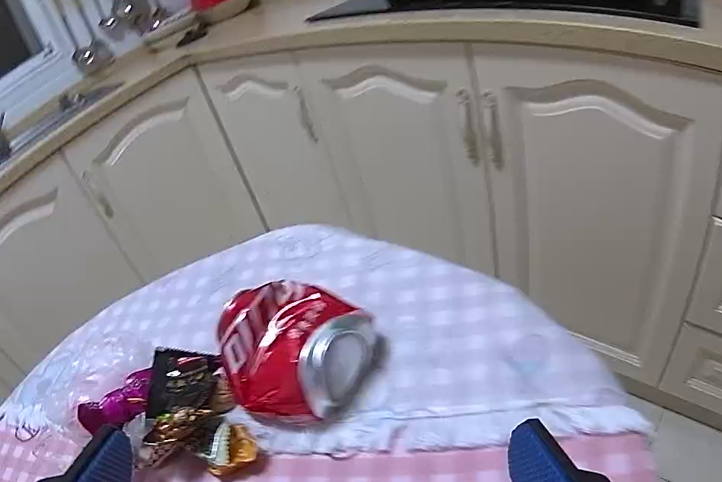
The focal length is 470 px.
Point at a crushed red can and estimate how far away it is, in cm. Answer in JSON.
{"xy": [298, 348], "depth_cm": 27.3}
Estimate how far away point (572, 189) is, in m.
0.677
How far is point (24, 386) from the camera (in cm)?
41.1
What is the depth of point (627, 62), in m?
0.467
